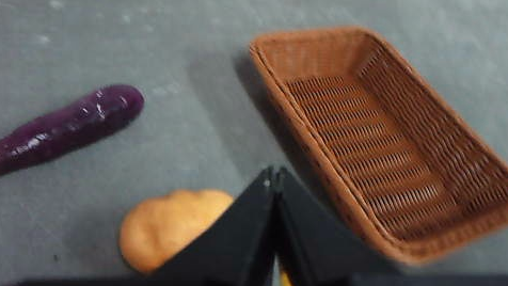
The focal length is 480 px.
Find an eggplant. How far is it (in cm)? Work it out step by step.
Pixel: (59, 130)
Endpoints: (34, 118), (54, 159)
Size in the image = √((54 - 34)² + (159 - 118)²) = 46 px
True size ≈ 3.8 cm
Depth = focal length · true size / size in the image = 480 · 3.8 / 46 = 39.7 cm
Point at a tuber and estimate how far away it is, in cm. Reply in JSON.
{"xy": [171, 224], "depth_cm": 34.9}
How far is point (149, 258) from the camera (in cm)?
34.1
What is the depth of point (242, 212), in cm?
10.2
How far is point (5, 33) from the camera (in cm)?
52.4
